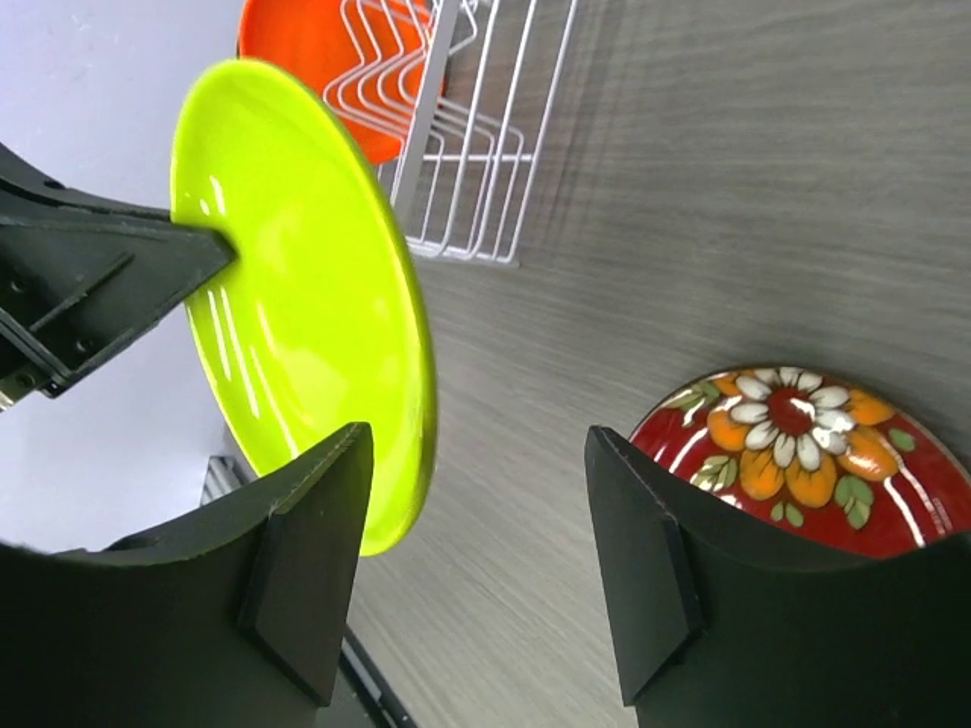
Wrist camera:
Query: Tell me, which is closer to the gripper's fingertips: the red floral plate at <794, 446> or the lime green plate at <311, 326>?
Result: lime green plate
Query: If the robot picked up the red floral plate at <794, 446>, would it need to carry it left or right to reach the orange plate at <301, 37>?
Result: left
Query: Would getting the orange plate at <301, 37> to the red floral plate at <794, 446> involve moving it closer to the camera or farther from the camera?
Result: closer
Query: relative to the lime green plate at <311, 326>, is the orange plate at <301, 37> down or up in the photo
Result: up
